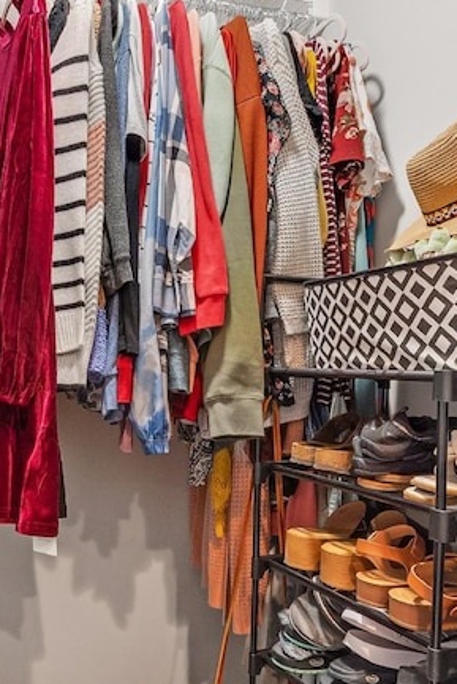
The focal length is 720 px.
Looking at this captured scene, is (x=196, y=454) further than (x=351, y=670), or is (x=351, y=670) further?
(x=196, y=454)

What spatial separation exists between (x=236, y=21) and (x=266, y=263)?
0.53 m

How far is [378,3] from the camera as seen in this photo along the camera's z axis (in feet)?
5.74

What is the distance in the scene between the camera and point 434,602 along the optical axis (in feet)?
3.52

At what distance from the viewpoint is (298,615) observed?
4.80ft

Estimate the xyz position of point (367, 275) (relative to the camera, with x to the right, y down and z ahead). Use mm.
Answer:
(231, -111, 1295)

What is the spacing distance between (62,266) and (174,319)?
0.26 metres

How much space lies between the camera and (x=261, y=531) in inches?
62.1

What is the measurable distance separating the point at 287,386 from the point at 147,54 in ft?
2.48

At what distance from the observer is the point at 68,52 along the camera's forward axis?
1396mm

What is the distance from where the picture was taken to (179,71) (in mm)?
1531

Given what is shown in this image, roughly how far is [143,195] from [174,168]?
3.2 inches

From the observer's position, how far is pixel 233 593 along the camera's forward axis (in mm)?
1672

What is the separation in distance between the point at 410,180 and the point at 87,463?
1.08m

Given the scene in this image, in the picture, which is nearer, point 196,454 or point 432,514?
point 432,514

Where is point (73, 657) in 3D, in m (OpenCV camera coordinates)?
(-0.43, 0.87, 1.89)

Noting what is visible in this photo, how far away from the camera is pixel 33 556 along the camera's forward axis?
1847mm

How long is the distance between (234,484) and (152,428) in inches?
14.1

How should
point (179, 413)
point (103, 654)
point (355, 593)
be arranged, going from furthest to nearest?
point (103, 654) > point (179, 413) > point (355, 593)

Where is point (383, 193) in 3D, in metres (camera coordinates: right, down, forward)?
(0.35, -0.34, 1.76)

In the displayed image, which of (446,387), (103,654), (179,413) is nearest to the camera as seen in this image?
(446,387)

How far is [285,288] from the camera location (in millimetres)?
1569

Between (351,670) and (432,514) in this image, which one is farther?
(351,670)
